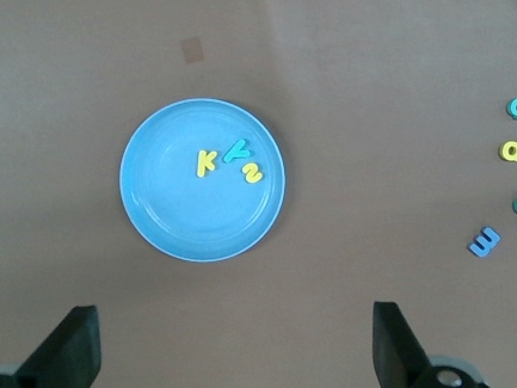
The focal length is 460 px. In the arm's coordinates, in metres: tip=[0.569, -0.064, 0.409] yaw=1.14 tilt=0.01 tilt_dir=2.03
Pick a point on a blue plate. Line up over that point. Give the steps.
Blue plate: at (198, 213)
Spot straight below the gripper: (256, 163)
Gap right in the image ~ -0.073 m
Gap up in the image ~ -0.061 m
Image right, in the arm's axes = (cos(yaw), sin(yaw)) = (cos(1.14), sin(1.14)) = (0.418, 0.909)
Image up, in the arm's axes = (-sin(yaw), cos(yaw)) = (-0.909, 0.418)
Move = gap right * image right + gap up * image up = -0.073 * (0.418, 0.909) + (-0.061) * (-0.909, 0.418) = (0.025, -0.092) m
Goal = tip + move = (0.569, -0.064) + (0.025, -0.092) = (0.594, -0.156) m
Length of the move = sqrt(0.025**2 + (-0.092)**2) = 0.095 m
Lined up already (within 0.02 m)? 0.095 >= 0.02, so no
